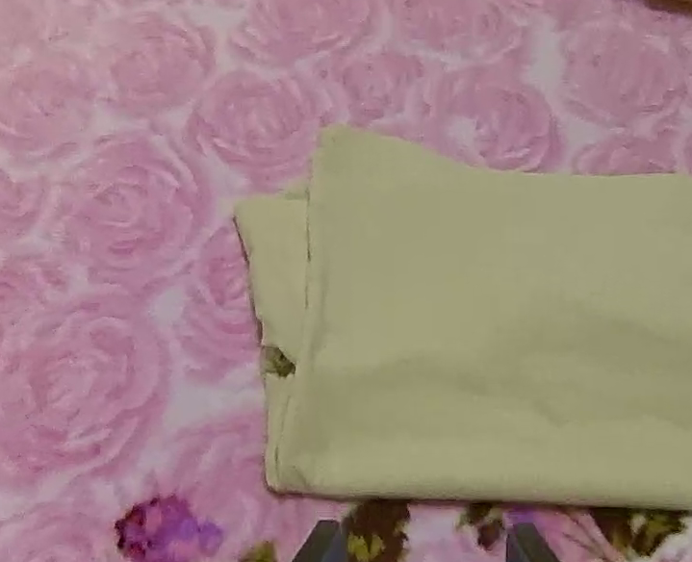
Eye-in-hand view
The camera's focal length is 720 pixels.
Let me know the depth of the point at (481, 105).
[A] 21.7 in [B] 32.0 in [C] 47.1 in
A
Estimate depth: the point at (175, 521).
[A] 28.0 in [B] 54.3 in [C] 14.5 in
C
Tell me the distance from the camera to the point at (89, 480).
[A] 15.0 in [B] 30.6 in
A
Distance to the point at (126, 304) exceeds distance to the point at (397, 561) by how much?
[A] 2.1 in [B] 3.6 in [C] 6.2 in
B
